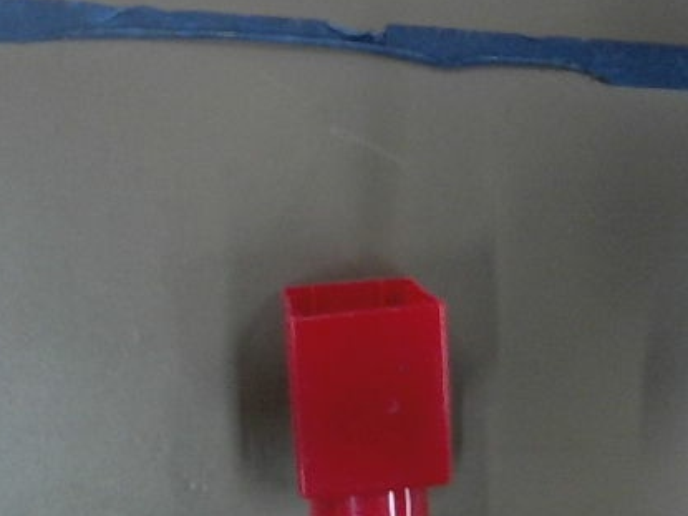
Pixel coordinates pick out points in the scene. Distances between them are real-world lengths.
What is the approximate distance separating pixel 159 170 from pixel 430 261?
6.5 cm

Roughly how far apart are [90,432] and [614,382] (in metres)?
0.12

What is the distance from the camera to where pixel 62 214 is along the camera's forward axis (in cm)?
16.9

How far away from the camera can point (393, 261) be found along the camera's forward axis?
17.9 cm

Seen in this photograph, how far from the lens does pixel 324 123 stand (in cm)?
17.3

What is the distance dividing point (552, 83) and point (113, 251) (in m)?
0.11

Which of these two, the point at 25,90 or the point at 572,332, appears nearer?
the point at 25,90

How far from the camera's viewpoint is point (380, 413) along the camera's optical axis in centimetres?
14.9

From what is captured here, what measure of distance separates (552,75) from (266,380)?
9.6 centimetres

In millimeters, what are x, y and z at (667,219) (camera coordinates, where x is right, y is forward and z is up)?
(76, 186, 9)

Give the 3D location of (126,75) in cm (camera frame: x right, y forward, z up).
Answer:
(-4.7, 16.7, 4.0)

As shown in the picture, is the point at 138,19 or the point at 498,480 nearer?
the point at 138,19

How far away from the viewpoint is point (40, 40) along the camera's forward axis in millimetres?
164

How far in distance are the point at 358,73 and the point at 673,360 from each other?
0.10 m

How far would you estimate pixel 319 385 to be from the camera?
5.81 inches

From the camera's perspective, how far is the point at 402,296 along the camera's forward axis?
171mm

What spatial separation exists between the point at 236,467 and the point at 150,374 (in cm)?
3.0

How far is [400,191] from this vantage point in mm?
177

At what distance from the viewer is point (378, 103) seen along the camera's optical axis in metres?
0.17

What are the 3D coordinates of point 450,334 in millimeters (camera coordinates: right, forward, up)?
(25, 183, -18)
